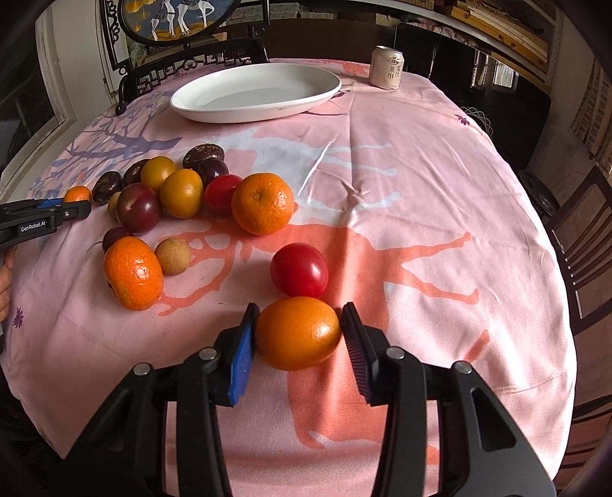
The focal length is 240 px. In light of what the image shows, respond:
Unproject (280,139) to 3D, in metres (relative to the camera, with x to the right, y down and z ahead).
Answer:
(-0.024, -0.116, 0.230)

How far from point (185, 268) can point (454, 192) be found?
238 millimetres

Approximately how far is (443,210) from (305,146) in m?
0.145

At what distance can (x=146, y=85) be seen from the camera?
38.7 centimetres

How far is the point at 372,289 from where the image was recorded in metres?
0.137

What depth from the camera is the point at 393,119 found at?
270 millimetres

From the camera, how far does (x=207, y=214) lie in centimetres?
17.2

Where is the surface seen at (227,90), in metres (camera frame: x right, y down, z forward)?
(-0.133, -0.280, 0.328)

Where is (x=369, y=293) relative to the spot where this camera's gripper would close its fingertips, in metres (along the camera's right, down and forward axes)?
(0.039, -0.010, 0.006)

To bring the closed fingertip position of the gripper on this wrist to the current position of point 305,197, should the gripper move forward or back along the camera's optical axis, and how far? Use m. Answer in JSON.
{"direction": "forward", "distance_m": 0.053}

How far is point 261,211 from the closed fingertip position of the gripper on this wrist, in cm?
6.4

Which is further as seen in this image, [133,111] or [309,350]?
[133,111]

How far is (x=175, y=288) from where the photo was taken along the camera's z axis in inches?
5.40

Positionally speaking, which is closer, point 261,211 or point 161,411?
point 161,411

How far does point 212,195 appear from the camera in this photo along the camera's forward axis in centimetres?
15.6

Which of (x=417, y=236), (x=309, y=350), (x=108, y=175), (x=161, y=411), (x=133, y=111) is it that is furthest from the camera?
(x=133, y=111)

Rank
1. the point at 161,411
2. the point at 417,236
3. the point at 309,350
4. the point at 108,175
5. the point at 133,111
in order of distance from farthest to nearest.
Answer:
the point at 133,111 → the point at 108,175 → the point at 417,236 → the point at 309,350 → the point at 161,411

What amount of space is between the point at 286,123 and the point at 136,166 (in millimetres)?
175

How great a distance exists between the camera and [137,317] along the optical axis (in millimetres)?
123

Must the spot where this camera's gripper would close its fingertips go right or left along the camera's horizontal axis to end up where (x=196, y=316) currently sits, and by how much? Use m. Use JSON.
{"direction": "left", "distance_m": 0.065}

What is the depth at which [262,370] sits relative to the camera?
11.1cm

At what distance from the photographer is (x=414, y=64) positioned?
7.844ft

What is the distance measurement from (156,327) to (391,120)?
33.9 centimetres

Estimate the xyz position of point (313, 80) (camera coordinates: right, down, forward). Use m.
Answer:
(0.018, -0.285, 0.323)

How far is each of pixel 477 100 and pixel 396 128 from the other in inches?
89.57

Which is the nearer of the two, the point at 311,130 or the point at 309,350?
the point at 309,350

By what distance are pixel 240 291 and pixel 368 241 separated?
9.0cm
